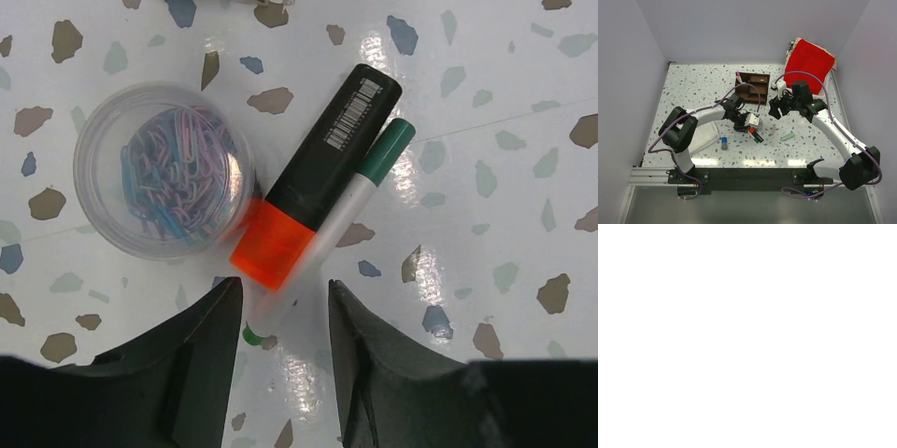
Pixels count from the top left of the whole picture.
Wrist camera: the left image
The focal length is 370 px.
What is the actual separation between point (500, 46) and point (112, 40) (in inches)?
7.07

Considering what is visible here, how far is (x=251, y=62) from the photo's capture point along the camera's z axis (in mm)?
168

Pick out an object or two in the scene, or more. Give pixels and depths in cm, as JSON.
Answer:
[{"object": "highlighter", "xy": [313, 178], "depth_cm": 15.5}, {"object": "pale pen", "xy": [360, 191], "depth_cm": 16.4}, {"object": "speckled table", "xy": [486, 281], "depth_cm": 17.2}]

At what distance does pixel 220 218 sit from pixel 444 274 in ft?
0.359

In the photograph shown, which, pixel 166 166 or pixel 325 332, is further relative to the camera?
pixel 325 332

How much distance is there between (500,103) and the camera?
0.545ft

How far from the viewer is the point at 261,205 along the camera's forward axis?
0.528 feet

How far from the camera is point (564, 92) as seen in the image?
16.5cm

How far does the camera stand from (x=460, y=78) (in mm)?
166

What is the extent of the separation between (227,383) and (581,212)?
6.78 inches

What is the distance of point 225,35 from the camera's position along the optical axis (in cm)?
16.7

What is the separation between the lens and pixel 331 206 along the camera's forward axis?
161 millimetres

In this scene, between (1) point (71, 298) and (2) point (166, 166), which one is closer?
(2) point (166, 166)

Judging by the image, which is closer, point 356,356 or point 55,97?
point 356,356

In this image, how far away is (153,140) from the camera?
13.5cm

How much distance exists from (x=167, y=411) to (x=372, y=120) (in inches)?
5.17

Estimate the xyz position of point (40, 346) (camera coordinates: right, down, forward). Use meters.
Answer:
(-0.132, 0.060, 0.180)

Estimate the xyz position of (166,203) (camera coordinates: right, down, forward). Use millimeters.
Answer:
(-50, -9, 132)
